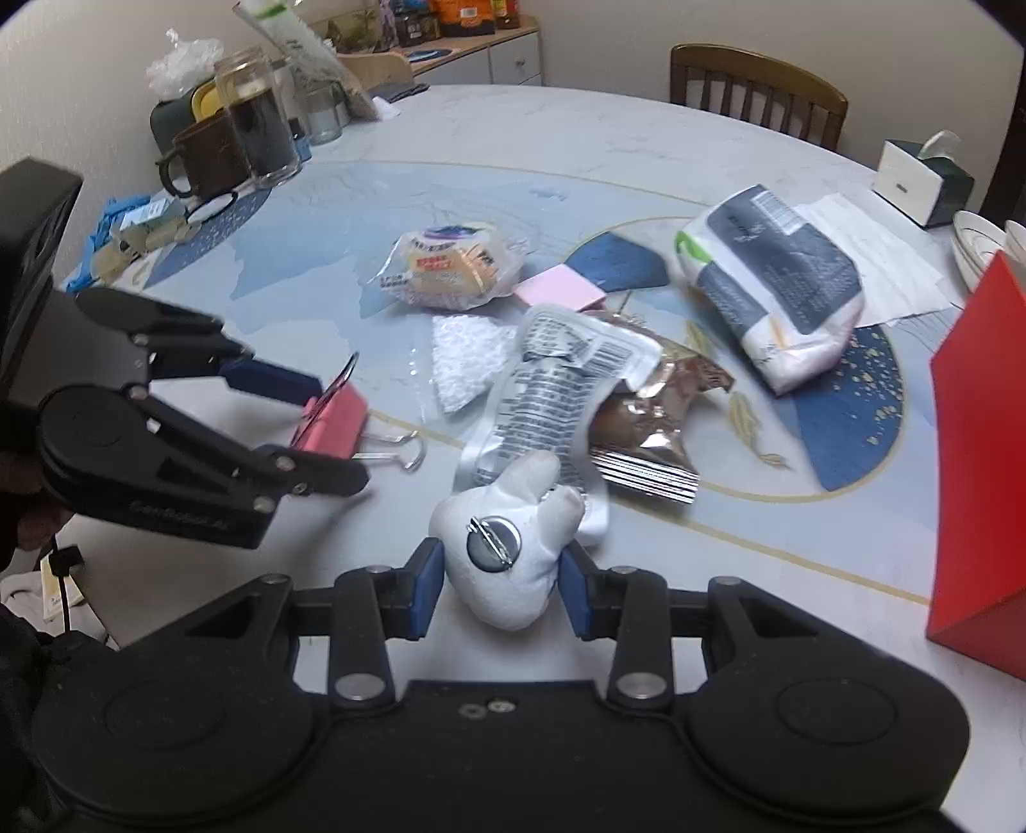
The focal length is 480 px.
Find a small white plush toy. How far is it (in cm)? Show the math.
Pixel: (506, 545)
Edges: (451, 582), (584, 508)
Apparent span = √((584 - 451)² + (582 - 508)²) = 152 px
Actual span ≈ 4.5 cm
Distance = focal length × actual span / apparent span = 480 × 4.5 / 152 = 14.2 cm
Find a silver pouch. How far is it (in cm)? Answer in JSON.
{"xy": [551, 398], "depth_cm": 19.5}
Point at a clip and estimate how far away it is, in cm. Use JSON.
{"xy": [334, 417], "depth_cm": 21.2}
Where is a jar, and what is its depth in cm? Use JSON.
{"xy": [256, 129], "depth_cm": 39.8}
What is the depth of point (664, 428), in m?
0.194
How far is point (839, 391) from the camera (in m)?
0.230
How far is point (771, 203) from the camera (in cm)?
22.2
